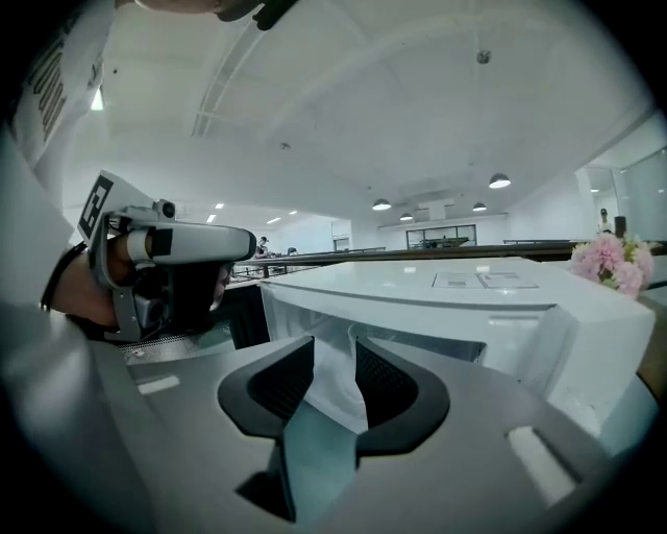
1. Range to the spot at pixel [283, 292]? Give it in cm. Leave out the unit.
22.1
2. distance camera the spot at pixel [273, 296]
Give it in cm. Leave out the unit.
24.4
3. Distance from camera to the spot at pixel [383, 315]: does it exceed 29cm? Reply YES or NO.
NO
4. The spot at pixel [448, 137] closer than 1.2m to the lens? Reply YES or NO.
NO
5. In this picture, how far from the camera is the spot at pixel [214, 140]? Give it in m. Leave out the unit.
2.091
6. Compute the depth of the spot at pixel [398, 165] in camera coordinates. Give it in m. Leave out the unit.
3.972
